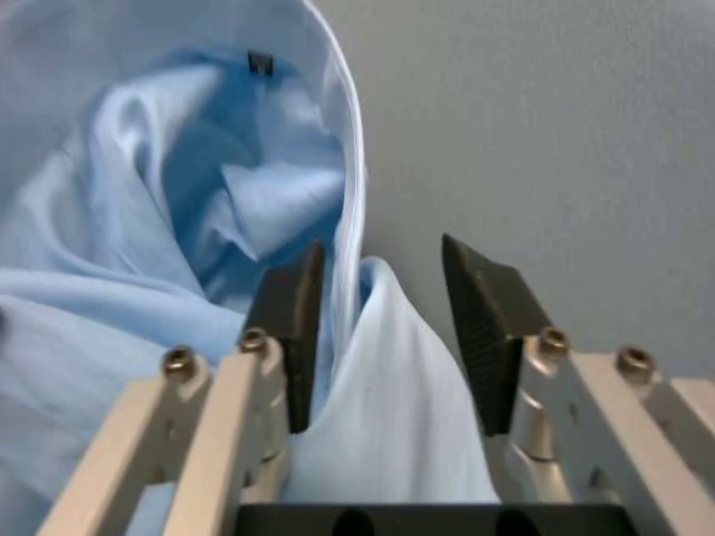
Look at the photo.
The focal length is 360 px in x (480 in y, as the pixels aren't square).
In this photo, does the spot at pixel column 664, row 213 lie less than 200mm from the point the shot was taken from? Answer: No
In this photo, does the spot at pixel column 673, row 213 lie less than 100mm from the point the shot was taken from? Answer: No
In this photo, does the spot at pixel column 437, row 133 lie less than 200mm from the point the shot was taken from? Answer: No
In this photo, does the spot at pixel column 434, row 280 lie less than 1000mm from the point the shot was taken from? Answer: Yes
